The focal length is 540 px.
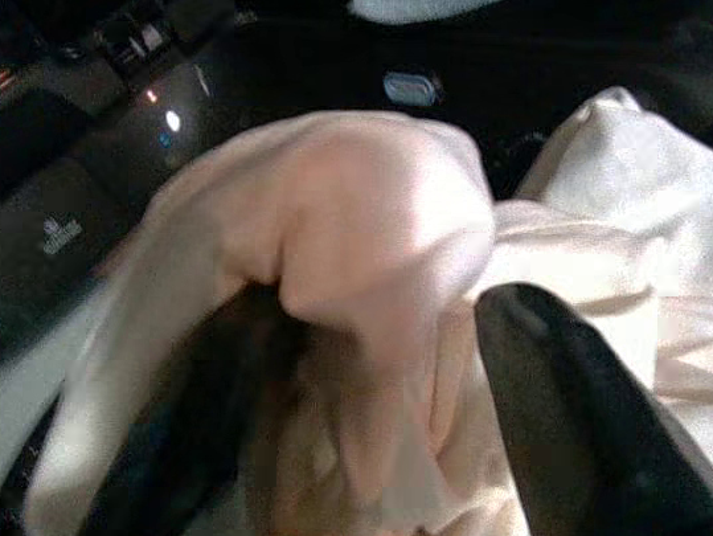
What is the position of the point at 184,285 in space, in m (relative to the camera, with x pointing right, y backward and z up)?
(-0.027, -0.085, -0.003)

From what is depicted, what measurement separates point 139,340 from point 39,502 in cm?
3.0

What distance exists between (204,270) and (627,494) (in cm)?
6.4

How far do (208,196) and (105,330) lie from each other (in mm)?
29

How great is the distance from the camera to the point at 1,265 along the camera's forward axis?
324mm

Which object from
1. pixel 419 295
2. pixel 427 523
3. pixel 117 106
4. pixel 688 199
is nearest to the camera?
pixel 419 295

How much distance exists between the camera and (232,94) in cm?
37.5

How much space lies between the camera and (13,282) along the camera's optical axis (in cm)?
33.3

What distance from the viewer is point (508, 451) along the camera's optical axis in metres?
0.087

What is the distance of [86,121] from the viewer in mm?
327

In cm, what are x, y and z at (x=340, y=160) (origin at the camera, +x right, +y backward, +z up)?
(-0.2, -8.2, 1.6)

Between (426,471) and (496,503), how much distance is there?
18 millimetres

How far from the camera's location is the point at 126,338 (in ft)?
0.293

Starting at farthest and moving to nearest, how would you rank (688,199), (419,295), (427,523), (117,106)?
(117,106) > (688,199) > (427,523) > (419,295)

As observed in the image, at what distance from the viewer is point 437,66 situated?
0.307 metres

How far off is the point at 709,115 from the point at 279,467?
0.707 feet

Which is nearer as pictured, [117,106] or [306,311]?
[306,311]

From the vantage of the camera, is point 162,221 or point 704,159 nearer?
point 162,221

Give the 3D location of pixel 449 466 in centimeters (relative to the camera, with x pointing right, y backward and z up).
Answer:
(1.8, -10.5, -3.8)

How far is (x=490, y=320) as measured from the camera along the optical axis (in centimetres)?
9.4

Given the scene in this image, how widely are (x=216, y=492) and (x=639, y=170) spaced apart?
194 mm

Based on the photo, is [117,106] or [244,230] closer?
[244,230]

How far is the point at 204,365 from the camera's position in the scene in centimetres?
7.1
